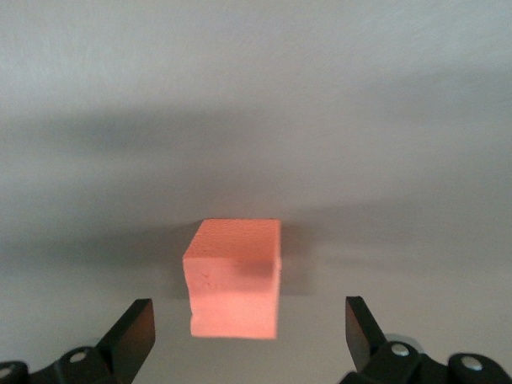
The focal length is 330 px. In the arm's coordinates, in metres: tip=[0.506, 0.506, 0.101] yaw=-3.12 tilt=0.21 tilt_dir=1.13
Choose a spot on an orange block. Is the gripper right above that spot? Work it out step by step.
Orange block: at (232, 255)
Spot straight below the gripper: (258, 264)
Error right in the image: about -0.017 m
Error up in the image: about 0.003 m
Image right, in the arm's axes = (cos(yaw), sin(yaw)) = (cos(-3.12), sin(-3.12)) = (-1.000, -0.022)
Image up, in the arm's axes = (-sin(yaw), cos(yaw)) = (0.022, -1.000)
Move = error right * image right + error up * image up = -0.017 * (-1.000, -0.022) + 0.003 * (0.022, -1.000) = (0.017, -0.003) m
Target = tip + move = (0.506, 0.506) + (0.017, -0.003) = (0.523, 0.503) m
Distance to move = sqrt(0.017^2 + (-0.003)^2) = 0.017 m
Lined up (within 0.02 m)? 0.017 < 0.02, so yes
